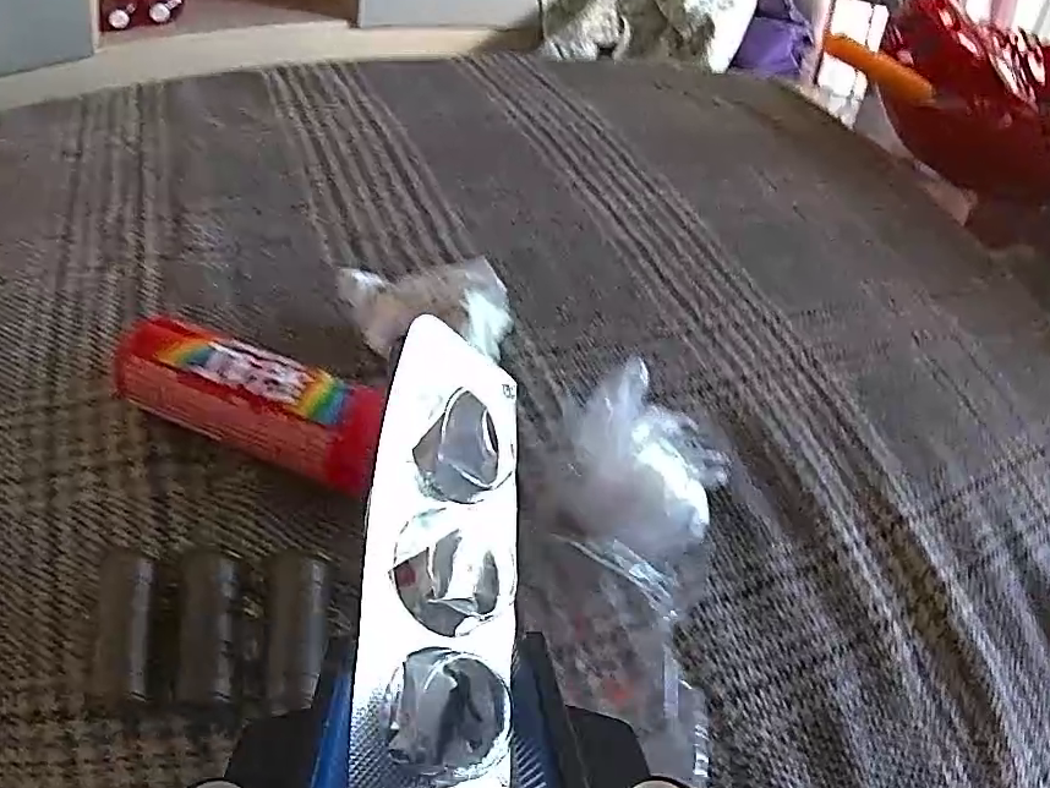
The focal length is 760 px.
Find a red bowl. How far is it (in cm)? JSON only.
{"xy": [1002, 104], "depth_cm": 37.6}
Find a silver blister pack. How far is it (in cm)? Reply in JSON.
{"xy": [446, 612], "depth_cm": 12.2}
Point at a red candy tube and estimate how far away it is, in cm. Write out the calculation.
Position in the image: (250, 404)
Edges: (232, 445), (265, 350)
Span in the image = √((265 − 232)² + (445 − 350)²) = 101 px
Real span ≈ 2.8 cm
Depth = focal length × real span ÷ span in the image = 760 × 2.8 ÷ 101 = 21.1 cm
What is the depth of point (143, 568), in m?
0.189
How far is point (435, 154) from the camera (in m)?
0.346
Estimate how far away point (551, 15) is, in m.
1.344
